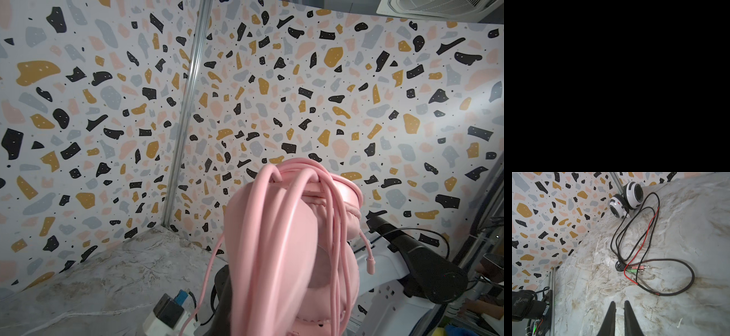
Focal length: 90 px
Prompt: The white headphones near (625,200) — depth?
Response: 38.6 cm

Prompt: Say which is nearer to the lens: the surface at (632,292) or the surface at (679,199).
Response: the surface at (632,292)

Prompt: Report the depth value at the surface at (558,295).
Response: 42.1 cm

